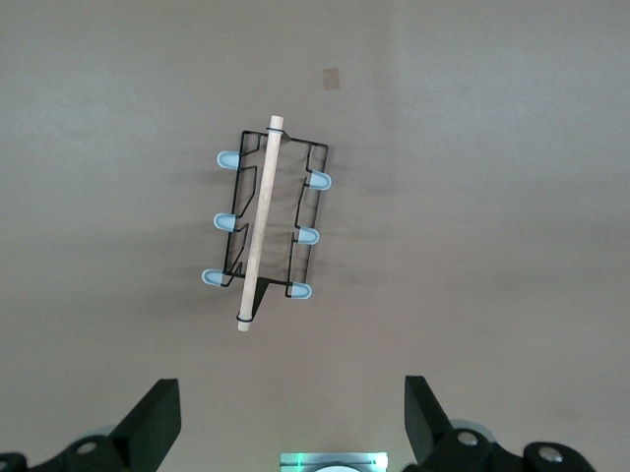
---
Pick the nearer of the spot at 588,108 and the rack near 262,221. rack near 262,221
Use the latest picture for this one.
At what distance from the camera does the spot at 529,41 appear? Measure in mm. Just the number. 555
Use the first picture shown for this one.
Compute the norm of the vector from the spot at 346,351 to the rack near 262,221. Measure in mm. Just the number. 324
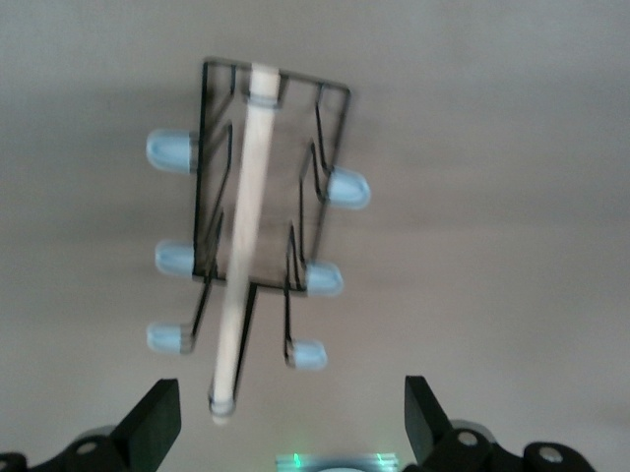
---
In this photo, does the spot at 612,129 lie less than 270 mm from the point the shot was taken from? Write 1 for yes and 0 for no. 0
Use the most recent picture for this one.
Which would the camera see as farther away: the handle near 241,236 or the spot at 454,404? spot at 454,404
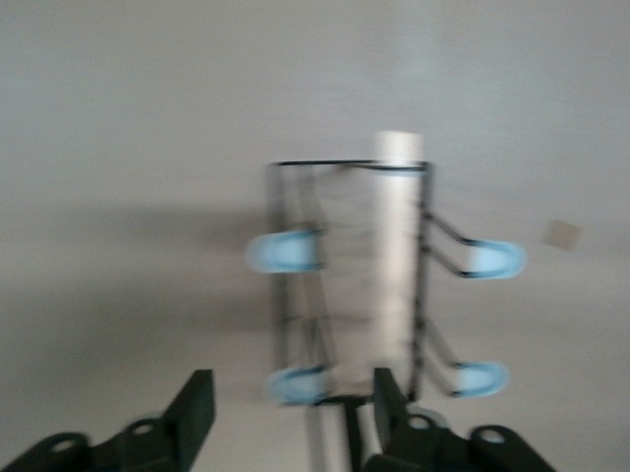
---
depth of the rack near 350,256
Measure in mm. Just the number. 347
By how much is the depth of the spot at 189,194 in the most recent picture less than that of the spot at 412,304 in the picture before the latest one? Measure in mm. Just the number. 138
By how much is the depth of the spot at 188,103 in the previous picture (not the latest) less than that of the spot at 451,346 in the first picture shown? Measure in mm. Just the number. 301
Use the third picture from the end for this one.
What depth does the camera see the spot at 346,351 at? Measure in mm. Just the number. 655
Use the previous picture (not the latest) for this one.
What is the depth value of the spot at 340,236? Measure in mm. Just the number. 422
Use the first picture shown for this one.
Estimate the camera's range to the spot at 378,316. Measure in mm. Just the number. 642
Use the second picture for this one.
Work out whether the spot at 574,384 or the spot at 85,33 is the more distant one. spot at 574,384
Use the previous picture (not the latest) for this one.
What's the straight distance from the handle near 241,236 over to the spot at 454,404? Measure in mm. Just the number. 478
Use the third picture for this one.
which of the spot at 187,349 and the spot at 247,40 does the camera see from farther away spot at 187,349
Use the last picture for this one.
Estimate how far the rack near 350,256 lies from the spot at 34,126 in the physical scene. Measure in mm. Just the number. 290
